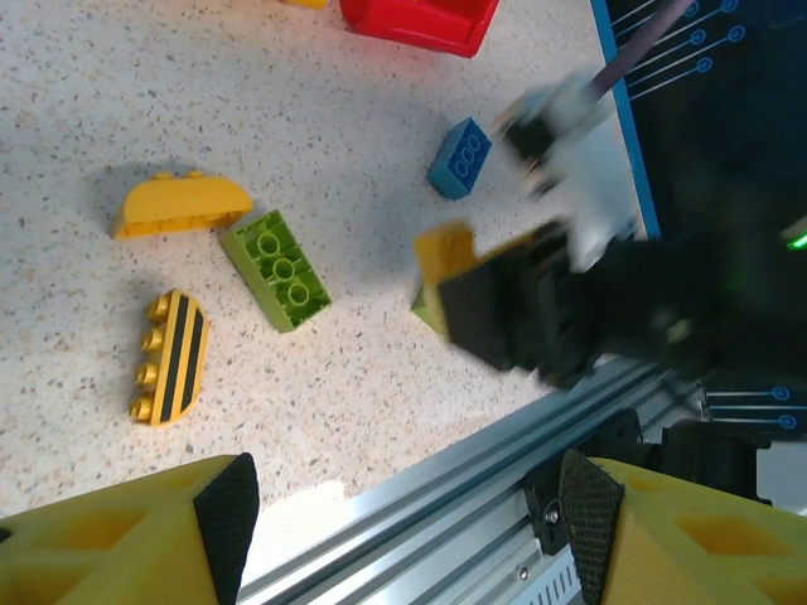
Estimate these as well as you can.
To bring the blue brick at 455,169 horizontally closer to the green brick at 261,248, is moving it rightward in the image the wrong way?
Yes.

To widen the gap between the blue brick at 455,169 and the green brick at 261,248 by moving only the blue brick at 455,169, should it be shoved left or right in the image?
Right.

